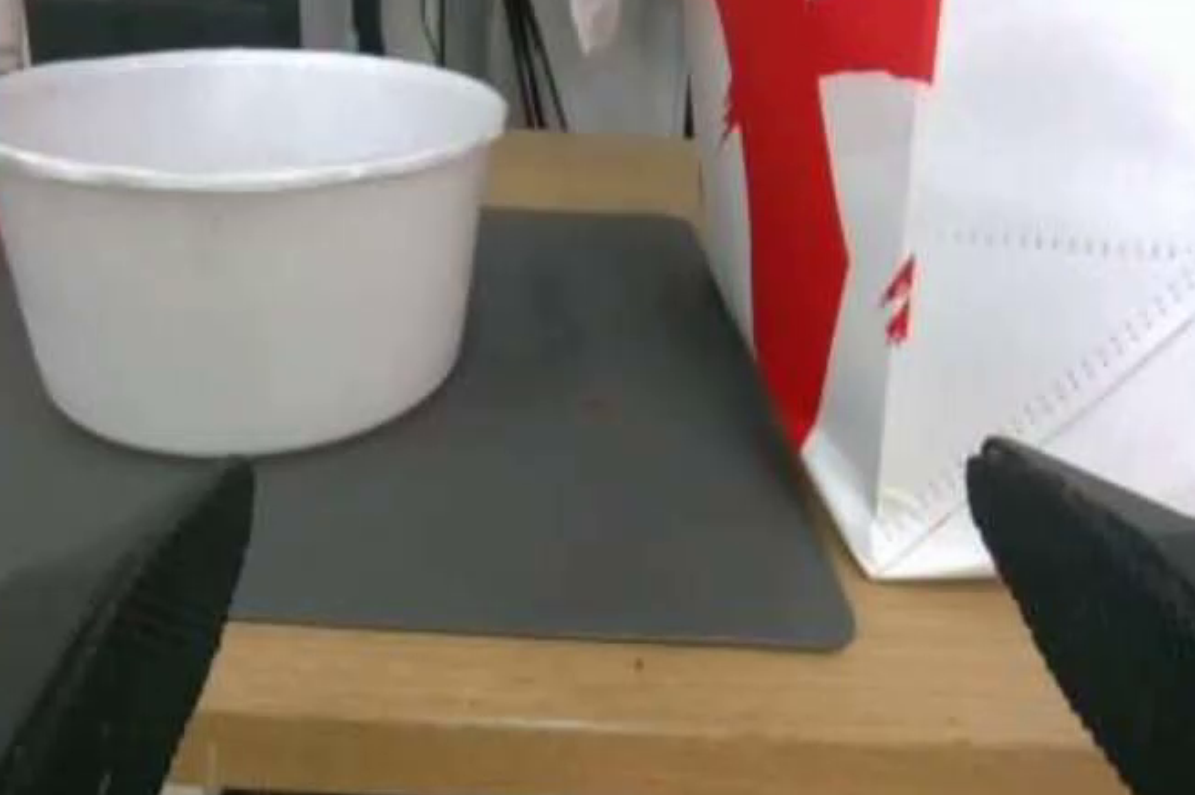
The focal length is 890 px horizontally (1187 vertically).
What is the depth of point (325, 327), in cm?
33.3
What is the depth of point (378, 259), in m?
0.334
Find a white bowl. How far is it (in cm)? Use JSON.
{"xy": [239, 223], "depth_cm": 30.1}
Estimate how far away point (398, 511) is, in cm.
32.8
